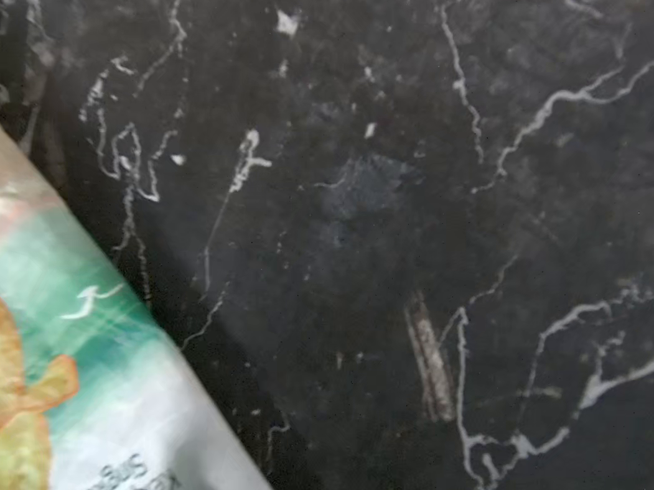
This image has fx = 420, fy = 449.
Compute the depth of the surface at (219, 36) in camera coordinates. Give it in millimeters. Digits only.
114
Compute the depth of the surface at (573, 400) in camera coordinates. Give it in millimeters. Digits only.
104
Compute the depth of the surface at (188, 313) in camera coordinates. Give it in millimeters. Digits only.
109
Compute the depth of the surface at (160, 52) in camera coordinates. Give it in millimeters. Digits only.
115
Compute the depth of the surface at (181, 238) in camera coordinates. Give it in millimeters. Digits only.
111
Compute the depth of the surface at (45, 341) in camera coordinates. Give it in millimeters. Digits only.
88
